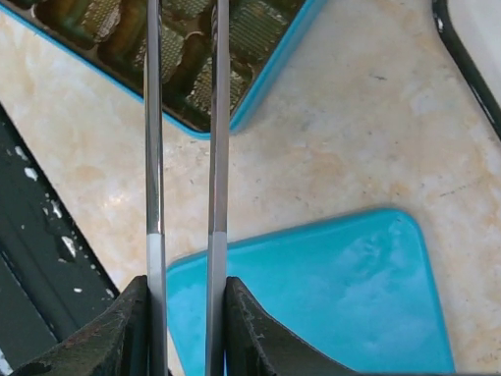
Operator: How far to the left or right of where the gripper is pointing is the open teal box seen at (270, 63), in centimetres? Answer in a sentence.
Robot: The sideways correction needed to align the end effector with the open teal box seen at (270, 63) is 3.9 cm to the right.
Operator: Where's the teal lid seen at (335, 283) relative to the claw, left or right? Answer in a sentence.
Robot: Relative to the end effector, the teal lid seen at (335, 283) falls on the right.
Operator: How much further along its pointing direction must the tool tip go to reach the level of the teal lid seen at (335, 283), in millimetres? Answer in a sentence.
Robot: The approach depth from the fingertips to the teal lid seen at (335, 283) is about 77 mm.
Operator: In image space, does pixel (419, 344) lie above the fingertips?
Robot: No.
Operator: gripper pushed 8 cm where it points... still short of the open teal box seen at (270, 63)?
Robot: Yes.
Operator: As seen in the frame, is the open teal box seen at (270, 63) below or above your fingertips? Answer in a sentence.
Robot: The open teal box seen at (270, 63) appears above the fingertips in the frame.
